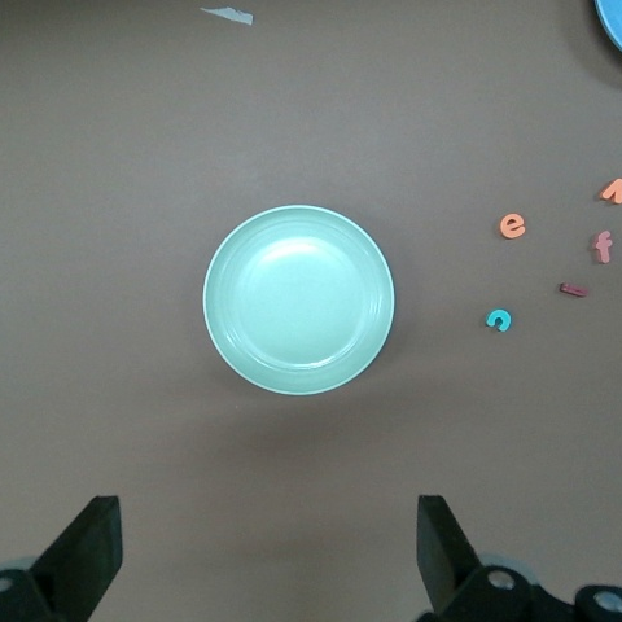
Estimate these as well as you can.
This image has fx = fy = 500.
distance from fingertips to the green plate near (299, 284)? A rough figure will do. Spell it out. three hundred eighty-four millimetres
